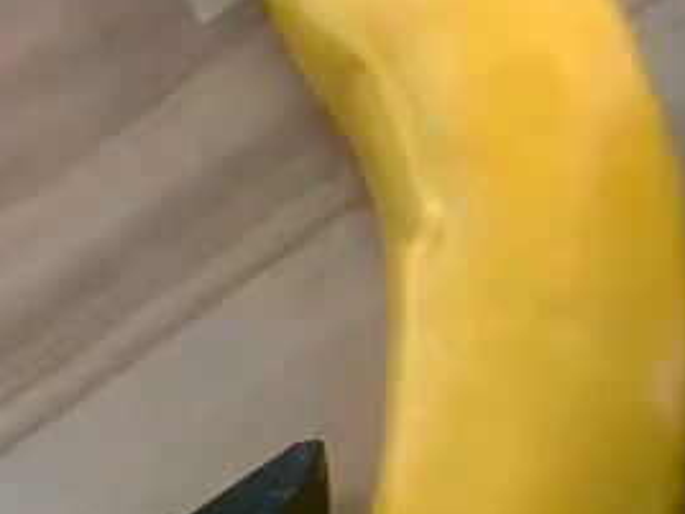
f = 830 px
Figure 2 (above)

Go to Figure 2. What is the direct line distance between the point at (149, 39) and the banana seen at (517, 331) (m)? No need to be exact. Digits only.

0.07

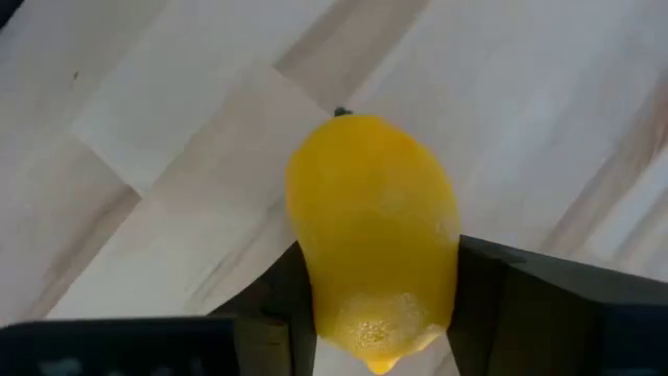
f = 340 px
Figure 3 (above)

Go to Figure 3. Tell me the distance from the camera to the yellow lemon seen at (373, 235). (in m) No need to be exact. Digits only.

0.08

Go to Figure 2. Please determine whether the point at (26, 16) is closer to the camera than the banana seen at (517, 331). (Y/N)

N

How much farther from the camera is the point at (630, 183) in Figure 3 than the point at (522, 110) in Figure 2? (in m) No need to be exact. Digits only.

0.02

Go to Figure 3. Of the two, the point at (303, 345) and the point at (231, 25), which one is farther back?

point at (231, 25)

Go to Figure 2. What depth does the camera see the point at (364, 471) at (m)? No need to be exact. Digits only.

0.12

